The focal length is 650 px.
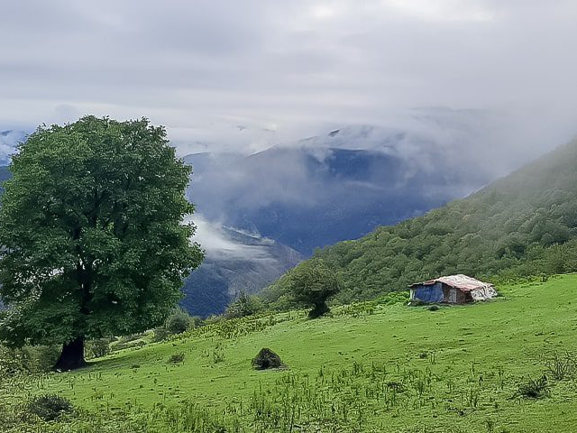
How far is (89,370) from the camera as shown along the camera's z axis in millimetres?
31126

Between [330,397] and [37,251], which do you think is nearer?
[330,397]

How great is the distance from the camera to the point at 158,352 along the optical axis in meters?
34.3

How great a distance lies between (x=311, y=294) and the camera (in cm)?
3817

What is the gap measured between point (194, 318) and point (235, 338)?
34977mm

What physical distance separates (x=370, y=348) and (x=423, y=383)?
273 inches

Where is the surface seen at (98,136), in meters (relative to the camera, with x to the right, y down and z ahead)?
(-9.68, -4.07, 32.94)

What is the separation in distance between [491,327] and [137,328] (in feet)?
55.4

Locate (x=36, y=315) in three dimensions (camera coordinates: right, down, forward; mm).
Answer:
(-12108, 4744, 31008)

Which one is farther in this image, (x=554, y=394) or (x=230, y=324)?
(x=230, y=324)

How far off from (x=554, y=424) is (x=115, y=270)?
2240 cm

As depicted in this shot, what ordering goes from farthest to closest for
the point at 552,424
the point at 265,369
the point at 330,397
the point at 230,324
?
the point at 230,324
the point at 265,369
the point at 330,397
the point at 552,424

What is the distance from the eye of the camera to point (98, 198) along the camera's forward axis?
33499 millimetres

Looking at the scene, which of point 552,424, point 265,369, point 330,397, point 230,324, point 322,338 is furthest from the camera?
point 230,324

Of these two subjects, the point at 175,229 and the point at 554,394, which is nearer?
the point at 554,394

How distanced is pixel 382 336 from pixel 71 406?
13.6 m

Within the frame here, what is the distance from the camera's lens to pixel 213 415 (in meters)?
18.7

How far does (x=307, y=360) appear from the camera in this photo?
2588cm

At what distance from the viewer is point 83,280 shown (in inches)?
1325

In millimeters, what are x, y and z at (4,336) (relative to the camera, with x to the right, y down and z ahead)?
(-14066, 5952, 31895)

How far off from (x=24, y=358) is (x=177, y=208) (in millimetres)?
12746

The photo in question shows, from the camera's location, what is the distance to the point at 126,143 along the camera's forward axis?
3354cm

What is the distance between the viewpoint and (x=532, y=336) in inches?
948
